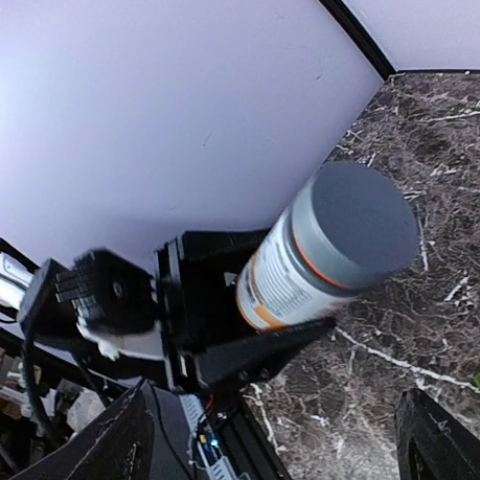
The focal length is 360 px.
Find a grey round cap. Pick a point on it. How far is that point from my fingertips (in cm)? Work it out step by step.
Where the fingertips would meet: at (275, 411), depth ≈ 9.4 cm
Grey round cap: at (352, 221), depth ≈ 13.2 cm
Forward = object depth - fingertip depth = 13.2 - 9.4 = 3.8 cm
Right of the fingertips ≈ 2.9 cm
Down from the fingertips ≈ -5.5 cm
Distance = √(forward² + right² + down²) = √(3.8² + 2.9² + (-5.5)²) = 7.3 cm
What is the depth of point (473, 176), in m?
0.454
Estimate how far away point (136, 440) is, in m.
0.082
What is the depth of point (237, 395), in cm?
53.9
